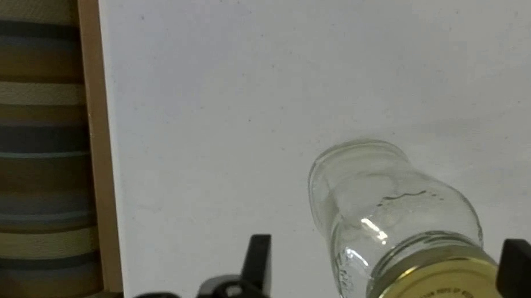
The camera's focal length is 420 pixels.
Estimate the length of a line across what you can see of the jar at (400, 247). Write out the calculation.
Physical size ~ 7.9 cm
Opposite edges: (332, 271), (478, 221)
Size in pixels = sqrt((478 - 332)**2 + (271 - 221)**2) = 154 px
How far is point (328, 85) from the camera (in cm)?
31.7
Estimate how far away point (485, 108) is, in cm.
33.8
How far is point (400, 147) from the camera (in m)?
0.342
